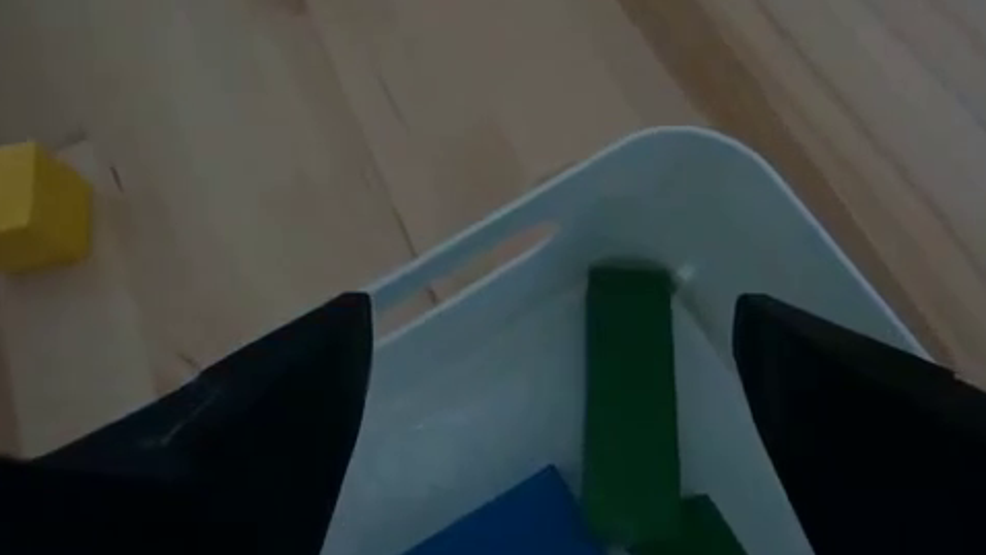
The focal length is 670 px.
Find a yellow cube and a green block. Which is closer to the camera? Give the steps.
Yellow cube: at (9, 219), depth ≈ 19.8 cm
Green block: at (634, 465), depth ≈ 17.5 cm
Depths: 17.5 < 19.8
Answer: green block
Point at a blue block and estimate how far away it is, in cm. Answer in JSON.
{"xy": [522, 533], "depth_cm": 17.5}
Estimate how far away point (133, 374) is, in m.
0.21
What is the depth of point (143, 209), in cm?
23.2
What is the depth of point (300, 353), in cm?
8.0
